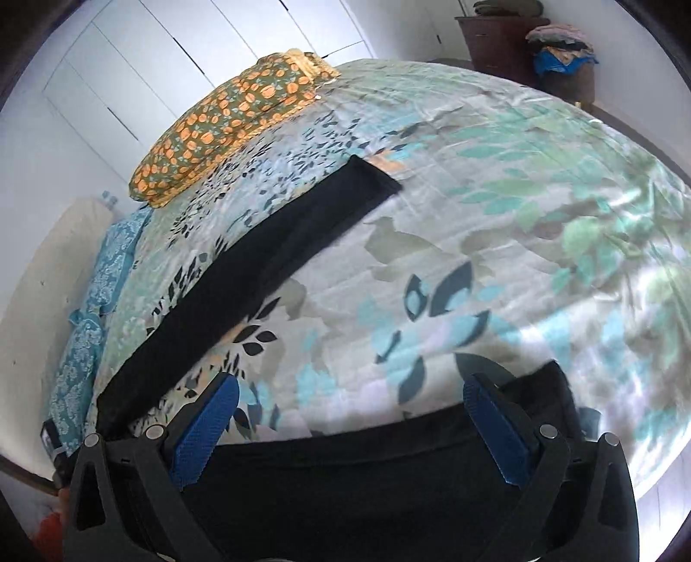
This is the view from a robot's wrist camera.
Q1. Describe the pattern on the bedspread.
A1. Leaves

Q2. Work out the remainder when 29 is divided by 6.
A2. The remainder is 5.

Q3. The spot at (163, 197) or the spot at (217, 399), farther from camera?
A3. the spot at (163, 197)

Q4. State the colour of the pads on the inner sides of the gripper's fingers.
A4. Blue

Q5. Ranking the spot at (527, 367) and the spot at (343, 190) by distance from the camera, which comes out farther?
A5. the spot at (343, 190)

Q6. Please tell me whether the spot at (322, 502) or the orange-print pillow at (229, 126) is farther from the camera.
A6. the orange-print pillow at (229, 126)

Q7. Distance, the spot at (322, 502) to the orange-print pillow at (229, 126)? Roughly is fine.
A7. approx. 105cm

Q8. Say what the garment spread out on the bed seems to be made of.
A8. Fabric

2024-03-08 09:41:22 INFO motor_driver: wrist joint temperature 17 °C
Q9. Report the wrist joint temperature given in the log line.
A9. The wrist joint temperature is 17 °C.

